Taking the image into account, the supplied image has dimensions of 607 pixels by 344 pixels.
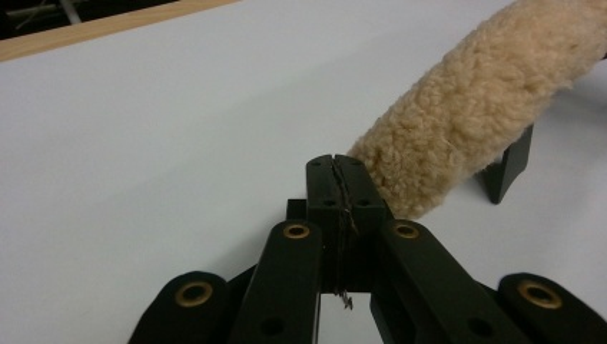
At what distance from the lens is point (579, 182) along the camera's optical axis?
22.0 cm

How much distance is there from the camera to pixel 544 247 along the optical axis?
0.605 feet

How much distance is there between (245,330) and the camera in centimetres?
4.8

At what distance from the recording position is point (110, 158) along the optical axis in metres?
0.21

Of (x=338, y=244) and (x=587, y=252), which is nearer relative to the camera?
(x=338, y=244)

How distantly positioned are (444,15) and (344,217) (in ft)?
1.40

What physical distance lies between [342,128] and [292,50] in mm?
123

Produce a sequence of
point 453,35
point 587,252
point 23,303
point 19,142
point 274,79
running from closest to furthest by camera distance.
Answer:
point 23,303, point 587,252, point 19,142, point 274,79, point 453,35

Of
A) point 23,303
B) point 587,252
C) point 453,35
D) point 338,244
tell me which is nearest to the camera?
point 338,244

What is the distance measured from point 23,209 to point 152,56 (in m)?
0.18

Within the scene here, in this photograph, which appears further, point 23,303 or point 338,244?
point 23,303

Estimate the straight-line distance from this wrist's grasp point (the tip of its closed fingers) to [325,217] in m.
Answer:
0.03

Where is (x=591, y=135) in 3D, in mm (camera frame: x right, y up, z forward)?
(240, 31, 257)

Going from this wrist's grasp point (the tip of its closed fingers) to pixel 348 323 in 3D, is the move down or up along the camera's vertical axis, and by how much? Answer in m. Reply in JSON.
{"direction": "down", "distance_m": 0.066}

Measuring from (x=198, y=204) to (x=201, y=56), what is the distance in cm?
17.5

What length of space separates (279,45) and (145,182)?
7.96 inches

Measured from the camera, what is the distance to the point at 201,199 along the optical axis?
7.56 inches

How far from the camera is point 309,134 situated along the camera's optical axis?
237 millimetres

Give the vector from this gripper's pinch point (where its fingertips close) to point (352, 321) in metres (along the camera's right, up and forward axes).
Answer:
(0.014, -0.066, 0.038)

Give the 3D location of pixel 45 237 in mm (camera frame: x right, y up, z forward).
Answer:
(-143, -36, 170)

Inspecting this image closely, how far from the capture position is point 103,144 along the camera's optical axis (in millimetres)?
218

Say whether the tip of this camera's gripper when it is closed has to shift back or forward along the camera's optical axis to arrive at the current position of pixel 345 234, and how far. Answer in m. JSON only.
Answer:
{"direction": "back", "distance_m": 0.032}

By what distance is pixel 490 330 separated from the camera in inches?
1.87

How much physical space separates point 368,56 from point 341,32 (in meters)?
0.06

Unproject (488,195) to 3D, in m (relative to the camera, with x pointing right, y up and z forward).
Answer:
(0.125, -0.016, 0.208)

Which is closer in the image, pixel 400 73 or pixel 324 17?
pixel 400 73

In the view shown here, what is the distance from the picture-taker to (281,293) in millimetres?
56
